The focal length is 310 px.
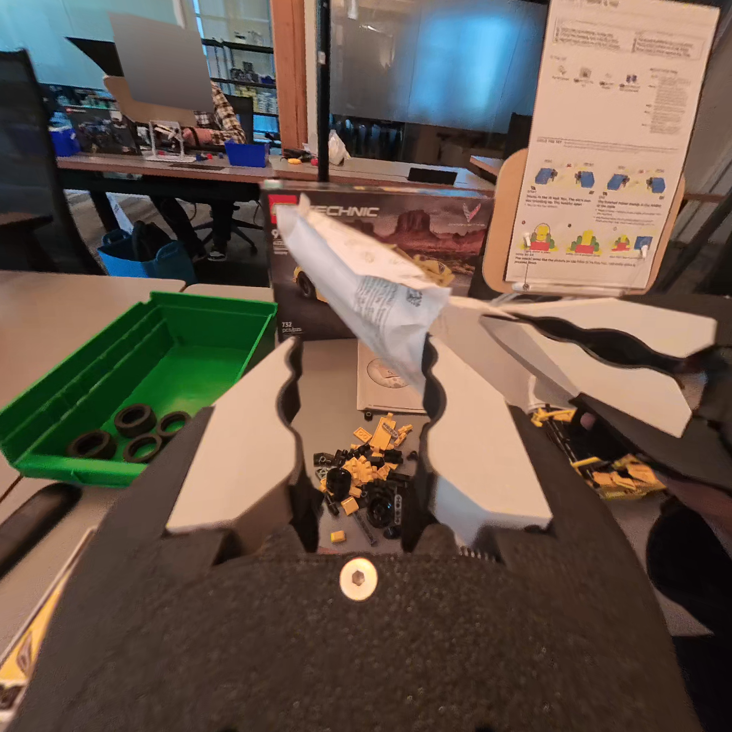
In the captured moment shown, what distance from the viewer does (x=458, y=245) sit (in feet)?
1.83

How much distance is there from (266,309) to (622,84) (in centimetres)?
69.0

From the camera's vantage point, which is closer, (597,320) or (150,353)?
(597,320)

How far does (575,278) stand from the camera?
0.58 metres

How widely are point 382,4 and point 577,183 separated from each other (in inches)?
143.25

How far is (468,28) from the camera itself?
281.4 centimetres

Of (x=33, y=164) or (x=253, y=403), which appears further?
(x=33, y=164)

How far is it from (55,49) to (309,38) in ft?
7.57

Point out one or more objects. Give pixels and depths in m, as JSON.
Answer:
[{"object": "white paper parts bag", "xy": [356, 285], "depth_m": 0.148}, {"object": "green bin", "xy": [166, 317], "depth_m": 0.529}, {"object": "board", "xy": [602, 158], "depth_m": 0.525}, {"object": "flat white packet", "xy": [380, 380], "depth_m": 0.533}, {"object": "partly built yellow car", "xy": [614, 475], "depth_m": 0.383}, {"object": "Lego box", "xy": [427, 230], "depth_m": 0.530}]

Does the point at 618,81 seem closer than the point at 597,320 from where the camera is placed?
No

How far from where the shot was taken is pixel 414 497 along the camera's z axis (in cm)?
37.3

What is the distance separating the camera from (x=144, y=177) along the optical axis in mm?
1613

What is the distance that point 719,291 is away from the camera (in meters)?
1.12

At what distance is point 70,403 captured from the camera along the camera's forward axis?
1.234 feet

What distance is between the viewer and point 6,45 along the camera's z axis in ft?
9.00

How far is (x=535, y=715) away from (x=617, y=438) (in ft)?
0.47

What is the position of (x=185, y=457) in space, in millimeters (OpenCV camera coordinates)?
(-44, 22, 75)

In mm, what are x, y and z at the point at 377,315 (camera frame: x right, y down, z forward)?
(5, -24, 146)
